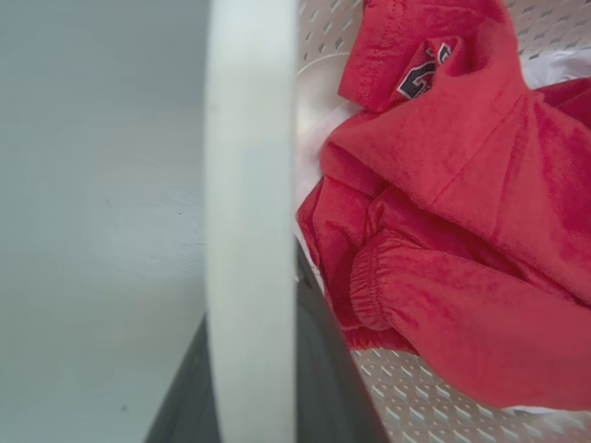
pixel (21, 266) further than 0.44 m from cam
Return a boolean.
false
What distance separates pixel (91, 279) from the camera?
about 0.191 m
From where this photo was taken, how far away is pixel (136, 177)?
about 0.199 m
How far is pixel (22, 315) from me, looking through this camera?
about 0.180 m
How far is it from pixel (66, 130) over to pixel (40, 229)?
about 0.064 m
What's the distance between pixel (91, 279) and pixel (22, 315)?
about 0.045 m
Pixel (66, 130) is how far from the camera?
about 0.193 m
